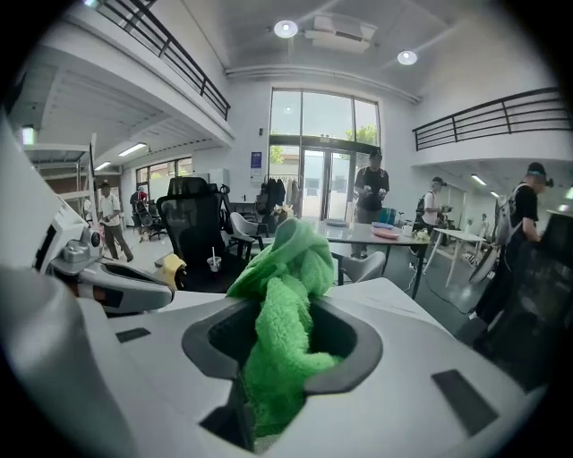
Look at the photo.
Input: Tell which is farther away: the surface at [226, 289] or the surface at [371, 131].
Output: The surface at [371, 131].
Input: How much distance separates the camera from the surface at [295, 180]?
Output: 3.7 metres.
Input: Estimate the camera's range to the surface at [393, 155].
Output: 3.1 metres.
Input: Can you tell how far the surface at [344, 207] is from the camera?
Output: 3.9 metres.
